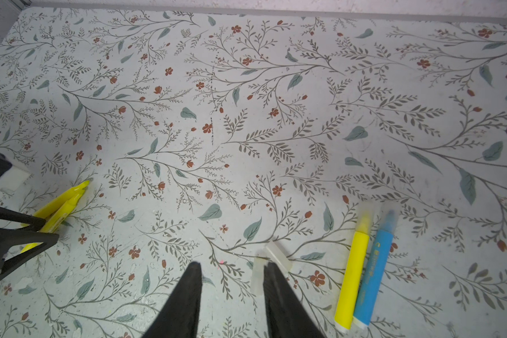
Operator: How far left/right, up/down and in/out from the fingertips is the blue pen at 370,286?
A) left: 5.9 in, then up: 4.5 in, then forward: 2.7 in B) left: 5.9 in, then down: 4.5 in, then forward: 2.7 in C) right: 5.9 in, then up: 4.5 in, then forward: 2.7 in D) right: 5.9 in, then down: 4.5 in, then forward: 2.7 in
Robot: D) right: 5.9 in, then down: 4.5 in, then forward: 2.7 in
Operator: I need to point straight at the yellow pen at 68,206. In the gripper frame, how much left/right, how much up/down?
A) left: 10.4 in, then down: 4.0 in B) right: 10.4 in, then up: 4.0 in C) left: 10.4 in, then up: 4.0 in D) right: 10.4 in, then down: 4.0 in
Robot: A) left: 10.4 in, then down: 4.0 in
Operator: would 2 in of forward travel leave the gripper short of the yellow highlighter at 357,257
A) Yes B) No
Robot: A) Yes
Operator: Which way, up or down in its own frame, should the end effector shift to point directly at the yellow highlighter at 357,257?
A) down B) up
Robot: A) down
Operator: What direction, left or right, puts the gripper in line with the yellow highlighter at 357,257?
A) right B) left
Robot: A) right
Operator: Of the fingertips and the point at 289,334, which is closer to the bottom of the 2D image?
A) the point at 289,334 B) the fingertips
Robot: A) the point at 289,334
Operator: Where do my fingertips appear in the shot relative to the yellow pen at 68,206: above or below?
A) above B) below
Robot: B) below
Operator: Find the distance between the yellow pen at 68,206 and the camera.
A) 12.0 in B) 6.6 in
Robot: A) 12.0 in
